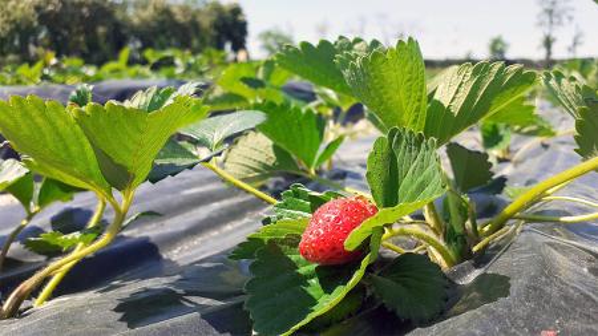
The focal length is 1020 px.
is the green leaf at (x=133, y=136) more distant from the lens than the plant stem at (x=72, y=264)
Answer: no
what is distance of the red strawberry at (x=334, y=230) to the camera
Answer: 36.0 cm
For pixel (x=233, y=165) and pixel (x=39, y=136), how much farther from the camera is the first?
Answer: 16.2 cm
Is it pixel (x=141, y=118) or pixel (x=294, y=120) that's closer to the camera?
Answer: pixel (x=141, y=118)
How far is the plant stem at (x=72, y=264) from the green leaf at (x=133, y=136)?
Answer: 12.7 cm
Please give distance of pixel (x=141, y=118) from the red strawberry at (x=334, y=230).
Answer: 8.2 cm
